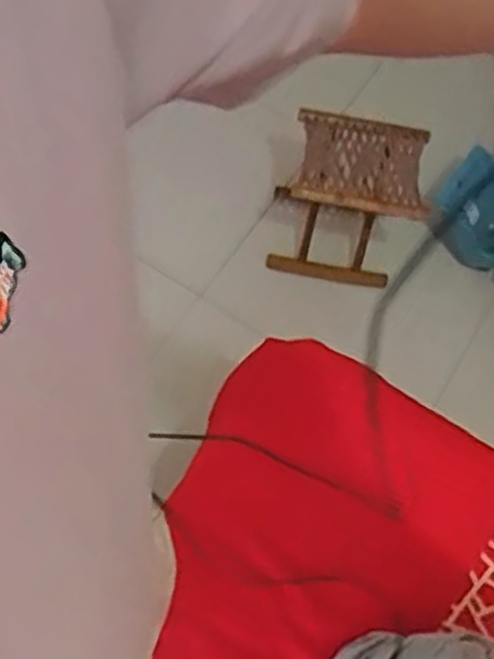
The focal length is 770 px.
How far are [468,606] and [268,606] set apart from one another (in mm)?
307

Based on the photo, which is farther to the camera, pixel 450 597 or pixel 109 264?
pixel 450 597

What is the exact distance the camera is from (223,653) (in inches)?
40.15

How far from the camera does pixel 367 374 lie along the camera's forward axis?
1.253m

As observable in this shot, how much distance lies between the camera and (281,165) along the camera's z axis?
1.862 metres

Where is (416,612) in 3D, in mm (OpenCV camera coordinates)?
(236, 395, 1064)

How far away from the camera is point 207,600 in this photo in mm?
1026

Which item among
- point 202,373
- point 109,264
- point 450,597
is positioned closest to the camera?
point 109,264

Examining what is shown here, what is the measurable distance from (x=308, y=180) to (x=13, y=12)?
56.68 inches

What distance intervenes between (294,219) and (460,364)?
1.894 ft

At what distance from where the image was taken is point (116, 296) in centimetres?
32.7

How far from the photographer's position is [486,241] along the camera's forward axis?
75.40 inches

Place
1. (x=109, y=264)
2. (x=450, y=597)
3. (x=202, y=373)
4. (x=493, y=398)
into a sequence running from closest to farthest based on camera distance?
(x=109, y=264)
(x=450, y=597)
(x=202, y=373)
(x=493, y=398)

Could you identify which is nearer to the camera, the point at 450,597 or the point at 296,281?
the point at 450,597

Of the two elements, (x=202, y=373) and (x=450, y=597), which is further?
(x=202, y=373)

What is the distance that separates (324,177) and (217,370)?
0.480 m

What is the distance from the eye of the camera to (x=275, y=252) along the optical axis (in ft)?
6.214

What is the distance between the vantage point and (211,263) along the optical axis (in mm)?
1834

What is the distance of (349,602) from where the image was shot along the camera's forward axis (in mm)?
1066

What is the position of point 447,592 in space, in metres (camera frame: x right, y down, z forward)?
(0.288, 0.380, 1.105)

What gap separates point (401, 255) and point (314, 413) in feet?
2.997

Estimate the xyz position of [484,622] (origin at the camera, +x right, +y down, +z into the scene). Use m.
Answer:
(0.348, 0.430, 1.121)

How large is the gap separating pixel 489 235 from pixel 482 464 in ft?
2.816
